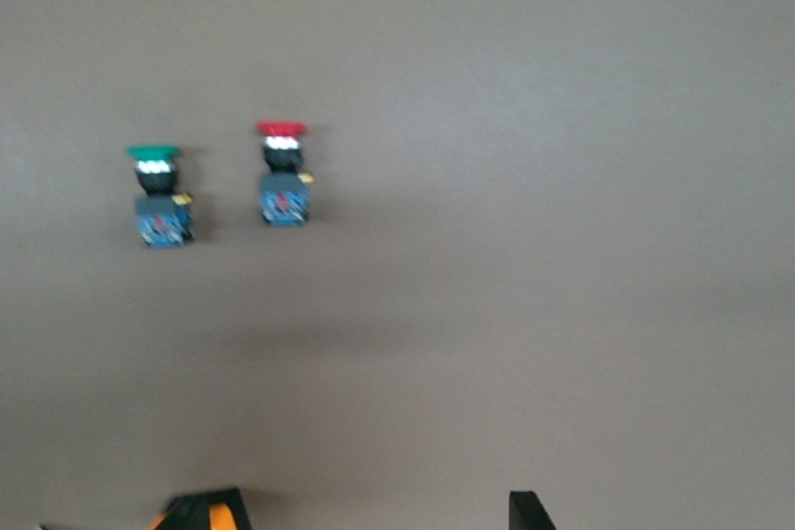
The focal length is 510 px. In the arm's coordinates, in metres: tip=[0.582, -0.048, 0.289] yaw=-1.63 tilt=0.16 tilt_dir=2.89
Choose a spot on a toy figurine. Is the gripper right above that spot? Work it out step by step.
Toy figurine: pixel (285, 177)
Where the gripper would land: (388, 293)
Offset right in the image ≈ -0.078 m
Offset up in the image ≈ 0.100 m
Image right, in the arm's axes = (cos(yaw), sin(yaw)) = (cos(-1.63), sin(-1.63)) = (-0.059, -0.998)
Image up, in the arm's axes = (-sin(yaw), cos(yaw)) = (0.998, -0.059)
Move = offset right * image right + offset up * image up = -0.078 * (-0.059, -0.998) + 0.100 * (0.998, -0.059) = (0.104, 0.072) m
Target = tip + move = (0.582, -0.048) + (0.104, 0.072) = (0.686, 0.024) m
Distance to move = sqrt(0.104^2 + 0.072^2) = 0.126 m
Lined up (within 0.02 m)? 0.126 >= 0.02, so no
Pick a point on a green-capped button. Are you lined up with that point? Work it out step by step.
Green-capped button: pixel (159, 197)
Where the gripper would land: (388, 293)
Offset right in the image ≈ -0.179 m
Offset up in the image ≈ 0.087 m
Image right, in the arm's axes = (cos(yaw), sin(yaw)) = (cos(-1.63), sin(-1.63)) = (-0.059, -0.998)
Image up, in the arm's axes = (-sin(yaw), cos(yaw)) = (0.998, -0.059)
Move = offset right * image right + offset up * image up = -0.179 * (-0.059, -0.998) + 0.087 * (0.998, -0.059) = (0.097, 0.174) m
Target = tip + move = (0.582, -0.048) + (0.097, 0.174) = (0.679, 0.126) m
Distance to move = sqrt(0.097^2 + 0.174^2) = 0.199 m
Lined up (within 0.02 m)? 0.199 >= 0.02, so no
